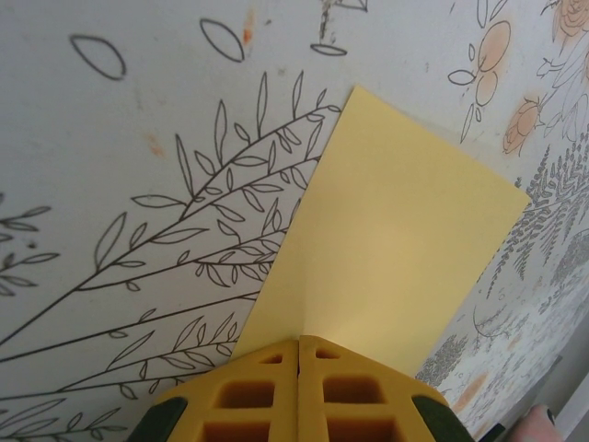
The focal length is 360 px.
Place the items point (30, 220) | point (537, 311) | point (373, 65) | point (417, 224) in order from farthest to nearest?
1. point (537, 311)
2. point (417, 224)
3. point (373, 65)
4. point (30, 220)

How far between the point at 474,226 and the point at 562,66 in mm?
56

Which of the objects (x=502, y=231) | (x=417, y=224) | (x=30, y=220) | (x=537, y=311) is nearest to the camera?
(x=30, y=220)

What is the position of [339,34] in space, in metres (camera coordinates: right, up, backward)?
(0.008, 0.031, -0.059)

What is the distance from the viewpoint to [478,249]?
0.14 m

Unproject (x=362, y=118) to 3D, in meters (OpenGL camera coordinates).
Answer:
(0.014, 0.020, -0.071)

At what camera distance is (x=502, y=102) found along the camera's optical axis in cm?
10.1

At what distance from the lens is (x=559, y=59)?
109 mm

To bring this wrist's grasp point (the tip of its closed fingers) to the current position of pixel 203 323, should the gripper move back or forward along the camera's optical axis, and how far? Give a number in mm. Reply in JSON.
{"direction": "back", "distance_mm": 23}

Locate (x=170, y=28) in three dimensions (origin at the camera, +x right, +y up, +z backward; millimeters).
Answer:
(-15, 24, -44)

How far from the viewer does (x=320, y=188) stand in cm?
7.2

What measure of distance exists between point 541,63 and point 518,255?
0.10 m

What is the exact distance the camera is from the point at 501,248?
15.6cm

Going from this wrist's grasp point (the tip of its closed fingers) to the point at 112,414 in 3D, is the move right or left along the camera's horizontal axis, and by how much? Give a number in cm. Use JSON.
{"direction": "left", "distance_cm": 3.5}

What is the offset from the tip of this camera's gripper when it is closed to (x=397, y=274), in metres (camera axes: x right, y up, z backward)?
(0.029, 0.019, -0.013)

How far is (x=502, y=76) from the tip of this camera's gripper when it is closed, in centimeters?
9.1

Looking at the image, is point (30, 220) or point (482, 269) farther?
point (482, 269)

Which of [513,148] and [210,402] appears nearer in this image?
[210,402]

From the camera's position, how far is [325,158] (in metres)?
0.07

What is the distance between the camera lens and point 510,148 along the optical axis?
117 mm

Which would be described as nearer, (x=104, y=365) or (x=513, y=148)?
(x=104, y=365)

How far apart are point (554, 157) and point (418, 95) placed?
0.10m

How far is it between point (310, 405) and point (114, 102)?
0.05 metres

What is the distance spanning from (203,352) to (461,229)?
0.296 ft

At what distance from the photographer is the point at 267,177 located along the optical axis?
63mm

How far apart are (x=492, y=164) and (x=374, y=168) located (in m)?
0.06

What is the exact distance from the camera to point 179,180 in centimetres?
5.4
